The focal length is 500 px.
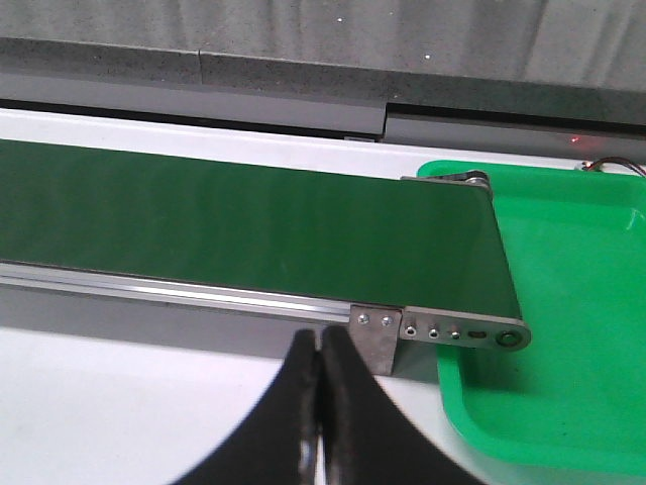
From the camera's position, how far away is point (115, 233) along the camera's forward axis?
367 millimetres

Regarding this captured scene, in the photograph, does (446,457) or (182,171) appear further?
(182,171)

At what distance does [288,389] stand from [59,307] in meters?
0.375

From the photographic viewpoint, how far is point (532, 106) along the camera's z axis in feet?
1.876

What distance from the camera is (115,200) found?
1.305 ft

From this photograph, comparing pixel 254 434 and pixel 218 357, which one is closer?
pixel 254 434

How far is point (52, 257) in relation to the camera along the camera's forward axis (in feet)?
1.134

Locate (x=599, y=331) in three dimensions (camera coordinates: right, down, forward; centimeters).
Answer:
(22.4, 8.1, 40.3)

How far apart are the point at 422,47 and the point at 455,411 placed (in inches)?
18.26

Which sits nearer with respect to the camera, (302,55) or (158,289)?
(158,289)

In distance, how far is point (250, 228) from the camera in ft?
1.243

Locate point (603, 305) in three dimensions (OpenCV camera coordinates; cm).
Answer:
(24.1, 6.4, 42.7)

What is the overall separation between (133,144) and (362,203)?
327 mm

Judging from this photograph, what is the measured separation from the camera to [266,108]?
62.0 cm

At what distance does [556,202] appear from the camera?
1.766 feet

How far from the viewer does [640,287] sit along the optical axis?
44.7 cm

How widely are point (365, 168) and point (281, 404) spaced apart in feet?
1.703

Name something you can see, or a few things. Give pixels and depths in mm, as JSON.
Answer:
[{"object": "green tray", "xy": [565, 334], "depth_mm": 399}]
